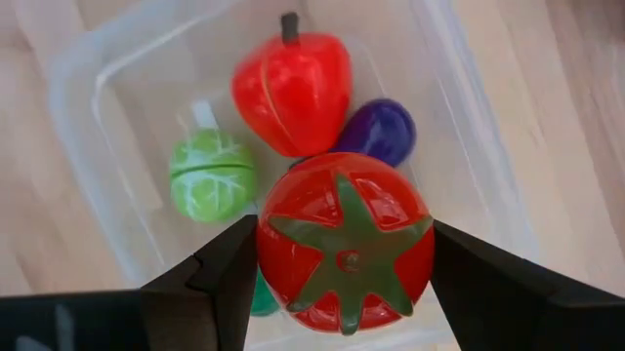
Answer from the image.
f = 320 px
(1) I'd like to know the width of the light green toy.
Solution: 4 centimeters
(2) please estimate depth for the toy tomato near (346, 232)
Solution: 8 centimeters
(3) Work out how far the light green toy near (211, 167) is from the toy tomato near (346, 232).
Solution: 10 centimeters
